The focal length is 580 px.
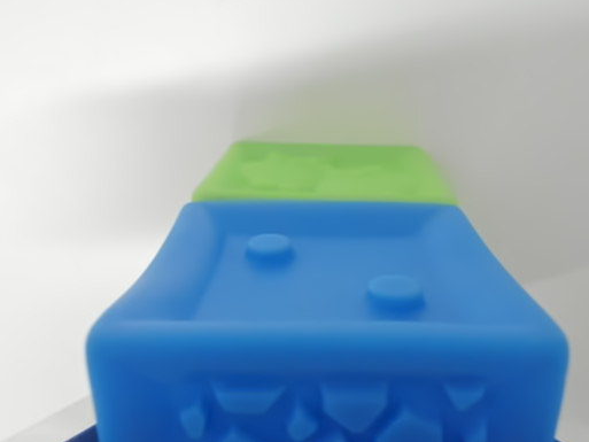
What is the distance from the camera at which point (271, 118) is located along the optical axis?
16.6 cm

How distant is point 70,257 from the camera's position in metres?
0.183

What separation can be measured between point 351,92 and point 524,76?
0.157 feet

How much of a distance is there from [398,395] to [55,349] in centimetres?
15.1

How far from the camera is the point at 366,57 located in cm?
15.9

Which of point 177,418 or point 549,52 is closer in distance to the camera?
point 177,418

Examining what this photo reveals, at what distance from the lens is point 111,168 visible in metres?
0.173

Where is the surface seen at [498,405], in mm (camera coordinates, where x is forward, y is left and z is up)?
(73, -26, -23)

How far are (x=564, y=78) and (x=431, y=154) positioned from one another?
1.63 inches

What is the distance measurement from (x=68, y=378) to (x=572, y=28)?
185 millimetres

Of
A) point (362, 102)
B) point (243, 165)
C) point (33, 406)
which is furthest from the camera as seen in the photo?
point (33, 406)

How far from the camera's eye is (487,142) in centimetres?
16.3

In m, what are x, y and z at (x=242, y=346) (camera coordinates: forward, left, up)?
(0.070, 0.006, -0.015)

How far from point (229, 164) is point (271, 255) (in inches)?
2.28

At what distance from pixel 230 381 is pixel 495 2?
12.8 centimetres

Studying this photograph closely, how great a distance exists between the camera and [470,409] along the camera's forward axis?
0.072m

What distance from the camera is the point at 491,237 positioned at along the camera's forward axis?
0.172m

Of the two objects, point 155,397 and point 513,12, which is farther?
point 513,12

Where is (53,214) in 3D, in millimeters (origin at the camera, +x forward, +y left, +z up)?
(179, 71, 2)

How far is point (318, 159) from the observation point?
152 millimetres

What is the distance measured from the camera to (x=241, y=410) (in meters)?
0.072

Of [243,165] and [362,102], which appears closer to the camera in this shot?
[243,165]

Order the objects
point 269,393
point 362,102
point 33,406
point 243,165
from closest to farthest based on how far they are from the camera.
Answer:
point 269,393, point 243,165, point 362,102, point 33,406
